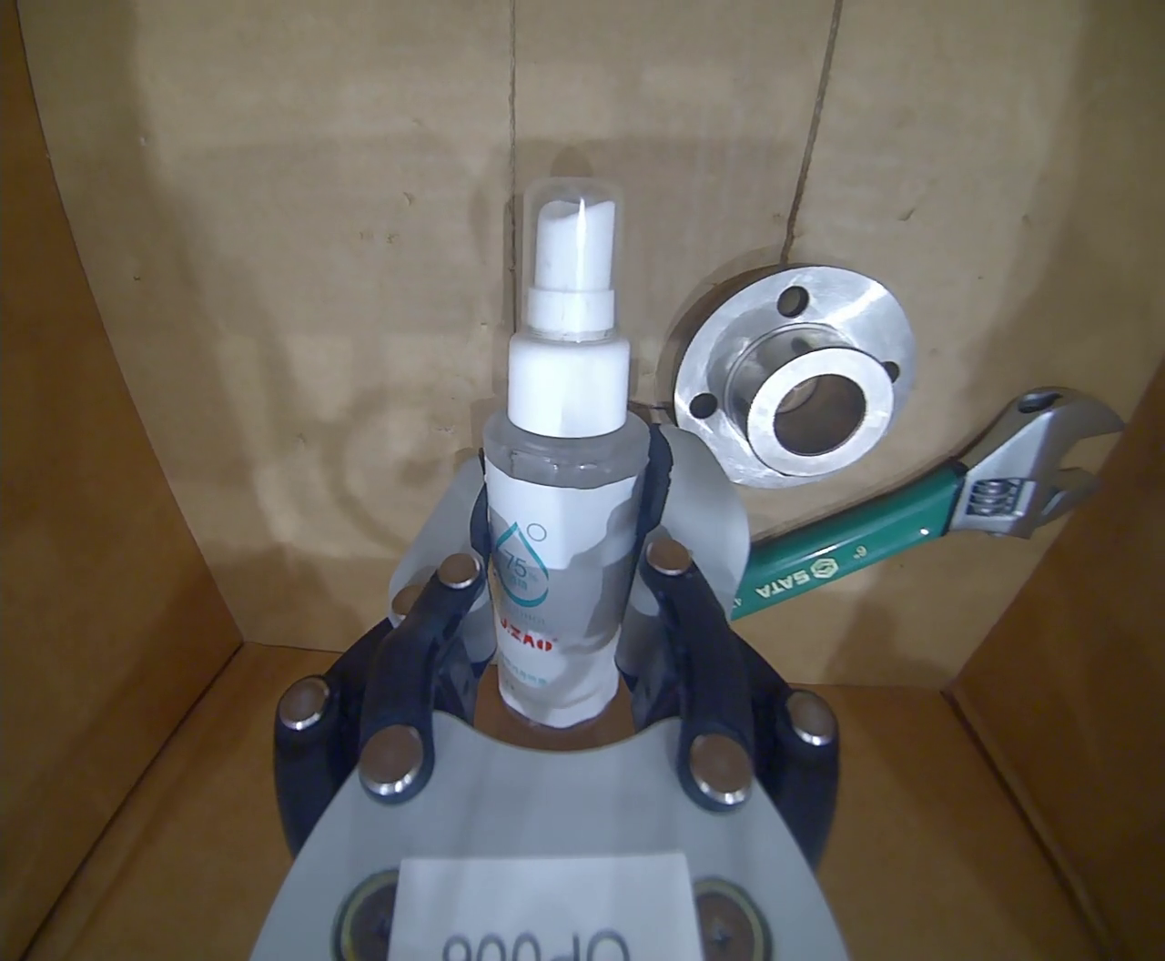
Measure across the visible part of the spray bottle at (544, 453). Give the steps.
Real size ≈ 3.6 cm
Opposite edges: (485, 453), (647, 453)
Apparent size = 647 − 485 = 162 px
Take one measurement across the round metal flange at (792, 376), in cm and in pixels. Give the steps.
Real size ≈ 5.8 cm
Opposite edges: (676, 376), (913, 376)
Apparent size = 913 − 676 = 237 px
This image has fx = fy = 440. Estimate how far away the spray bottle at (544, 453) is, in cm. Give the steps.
Depth = focal length × real size ÷ apparent size = 440 × 3.6 ÷ 162 = 9.8 cm
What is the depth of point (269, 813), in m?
0.12
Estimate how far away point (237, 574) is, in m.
0.15
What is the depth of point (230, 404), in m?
0.12
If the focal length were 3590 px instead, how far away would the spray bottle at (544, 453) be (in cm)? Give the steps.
Depth = focal length × real size ÷ apparent size = 3590 × 3.6 ÷ 162 = 79.8 cm
